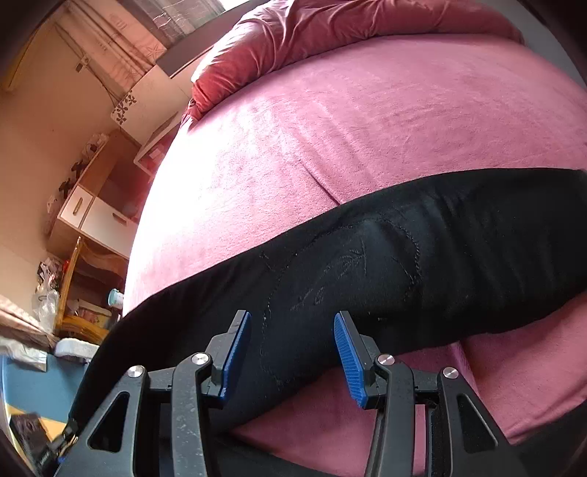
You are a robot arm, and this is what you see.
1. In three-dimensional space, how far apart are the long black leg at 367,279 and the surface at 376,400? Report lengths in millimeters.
About 96 millimeters
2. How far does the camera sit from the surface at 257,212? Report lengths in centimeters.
About 29.6 centimeters
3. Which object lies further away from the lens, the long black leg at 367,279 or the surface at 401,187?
The surface at 401,187
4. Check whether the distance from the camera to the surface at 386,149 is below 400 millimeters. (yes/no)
Yes
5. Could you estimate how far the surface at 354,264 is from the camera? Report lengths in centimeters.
About 15.8 centimeters
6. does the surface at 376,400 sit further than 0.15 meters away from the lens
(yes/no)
No
